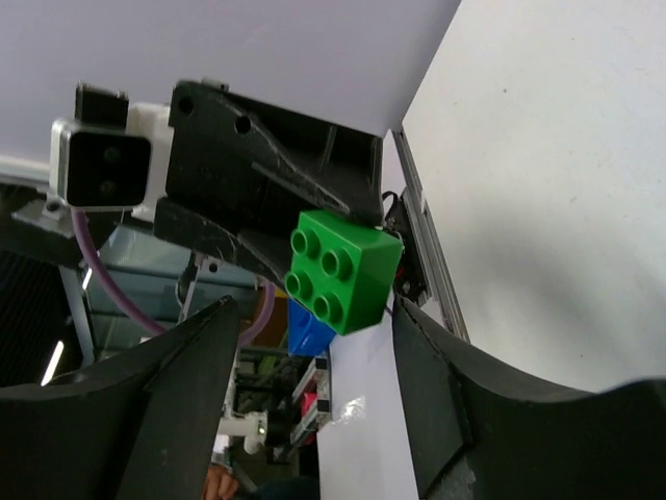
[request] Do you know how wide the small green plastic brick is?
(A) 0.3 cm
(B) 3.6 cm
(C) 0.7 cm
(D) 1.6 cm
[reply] (B) 3.6 cm
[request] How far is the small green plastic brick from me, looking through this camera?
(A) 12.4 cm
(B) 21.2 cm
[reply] (A) 12.4 cm
